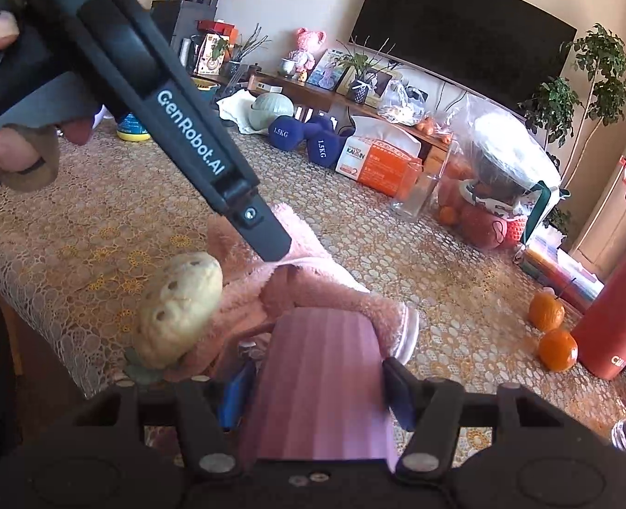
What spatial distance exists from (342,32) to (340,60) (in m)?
0.201

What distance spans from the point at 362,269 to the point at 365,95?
1.793 metres

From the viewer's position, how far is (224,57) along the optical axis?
220.5 centimetres

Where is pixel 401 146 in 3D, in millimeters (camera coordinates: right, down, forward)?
(147, -184, 551)

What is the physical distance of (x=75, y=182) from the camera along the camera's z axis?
31.8 cm

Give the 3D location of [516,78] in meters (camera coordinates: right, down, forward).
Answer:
(1.051, -0.951, 1.408)

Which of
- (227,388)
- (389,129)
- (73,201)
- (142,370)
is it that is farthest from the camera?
(389,129)

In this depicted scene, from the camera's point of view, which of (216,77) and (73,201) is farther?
(216,77)

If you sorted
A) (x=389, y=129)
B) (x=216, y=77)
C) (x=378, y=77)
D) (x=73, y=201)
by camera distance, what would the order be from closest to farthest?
(x=73, y=201) → (x=389, y=129) → (x=378, y=77) → (x=216, y=77)

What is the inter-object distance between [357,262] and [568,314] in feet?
1.292

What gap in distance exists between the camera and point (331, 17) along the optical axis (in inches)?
73.14

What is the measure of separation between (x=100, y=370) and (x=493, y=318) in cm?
38.2

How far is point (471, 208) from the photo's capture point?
50.5 centimetres

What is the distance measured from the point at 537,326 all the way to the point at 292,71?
209.6 cm

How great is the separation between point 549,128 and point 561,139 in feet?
0.315

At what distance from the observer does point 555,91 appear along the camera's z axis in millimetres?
1194

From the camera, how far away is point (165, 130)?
0.291ft

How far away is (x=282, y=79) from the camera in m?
1.926

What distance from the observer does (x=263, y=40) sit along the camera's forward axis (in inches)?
84.21

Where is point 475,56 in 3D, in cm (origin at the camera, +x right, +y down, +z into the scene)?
(85.9, -109.6, 149.3)

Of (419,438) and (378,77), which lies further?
(378,77)

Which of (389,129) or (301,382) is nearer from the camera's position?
(301,382)

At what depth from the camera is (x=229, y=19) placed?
7.235ft
